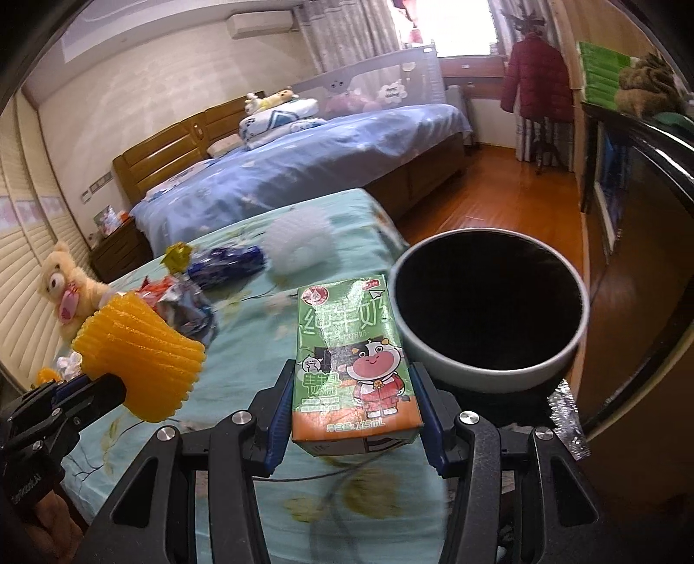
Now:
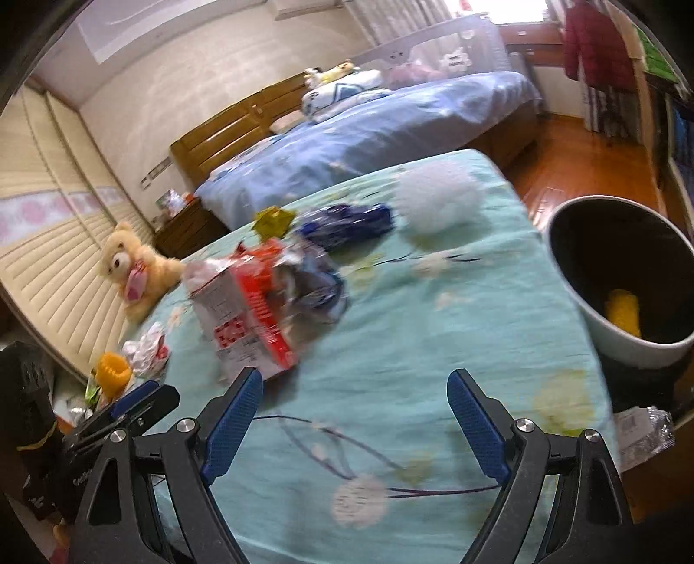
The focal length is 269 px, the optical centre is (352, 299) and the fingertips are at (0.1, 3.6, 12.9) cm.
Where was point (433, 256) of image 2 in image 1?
[280, 294]
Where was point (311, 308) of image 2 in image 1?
[187, 335]
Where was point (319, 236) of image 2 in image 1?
[203, 275]
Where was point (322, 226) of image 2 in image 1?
[206, 266]
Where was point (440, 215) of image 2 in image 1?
[293, 258]
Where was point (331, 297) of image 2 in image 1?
[203, 327]
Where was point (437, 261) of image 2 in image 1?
[282, 298]
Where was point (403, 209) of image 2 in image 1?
[268, 253]
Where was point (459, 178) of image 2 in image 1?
[314, 224]
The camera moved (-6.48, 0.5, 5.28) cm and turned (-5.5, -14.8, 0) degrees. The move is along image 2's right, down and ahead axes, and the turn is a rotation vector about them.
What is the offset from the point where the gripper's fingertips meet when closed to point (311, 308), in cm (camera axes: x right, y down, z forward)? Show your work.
Same point in image 1: (187, 335)
Lens distortion: too large to triangulate
Depth ≈ 21.2 cm
Right of the camera = (x - centre x) · depth / focal length = (311 - 352) · 21.2 / 269 = -3.2 cm
Down from the camera = (y - centre y) · depth / focal length = (308 - 299) · 21.2 / 269 = 0.7 cm
Offset = (right, down, depth) - fingertips = (-3.2, 0.7, 21.2) - (0.1, 3.6, 12.9) = (-3.3, -2.9, 8.3) cm
Between the fingers? no
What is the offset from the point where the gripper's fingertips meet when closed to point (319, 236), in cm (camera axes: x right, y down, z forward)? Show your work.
Same point in image 1: (203, 275)
Lens distortion: too large to triangulate
Depth ≈ 25.5 cm
Right of the camera ≈ -3.2 cm
Down from the camera ≈ -6.2 cm
Offset = (right, down, depth) - fingertips = (-3.2, -6.2, 25.5) - (0.1, 3.6, 12.9) = (-3.3, -9.8, 12.6) cm
Between the fingers? no
